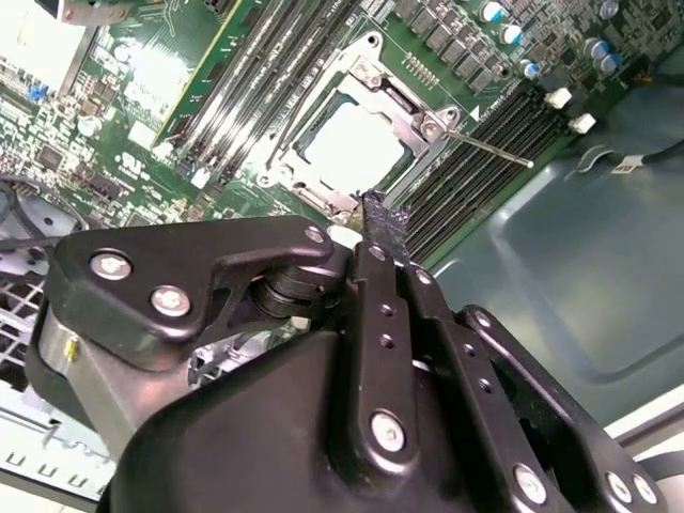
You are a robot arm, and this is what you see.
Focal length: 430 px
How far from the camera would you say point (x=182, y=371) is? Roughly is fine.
7 cm
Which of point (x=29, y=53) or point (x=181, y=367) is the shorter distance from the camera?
Point (x=181, y=367)
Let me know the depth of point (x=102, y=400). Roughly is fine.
7 cm
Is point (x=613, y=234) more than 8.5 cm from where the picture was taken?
Yes
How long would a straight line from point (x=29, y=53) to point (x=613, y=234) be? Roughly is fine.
28 cm
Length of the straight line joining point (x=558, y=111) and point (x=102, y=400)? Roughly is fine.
23 cm
